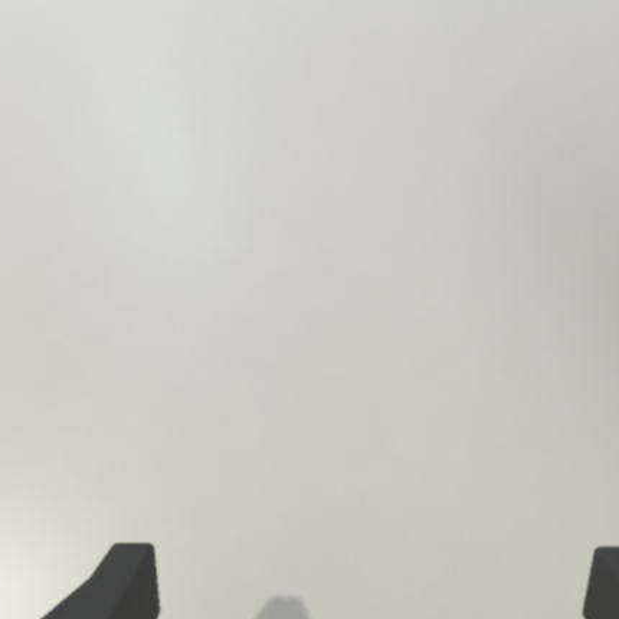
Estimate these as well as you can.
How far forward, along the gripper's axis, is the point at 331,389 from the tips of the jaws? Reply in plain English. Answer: About 0.070 m along the axis.
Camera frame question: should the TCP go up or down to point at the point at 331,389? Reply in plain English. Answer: Direction: up.
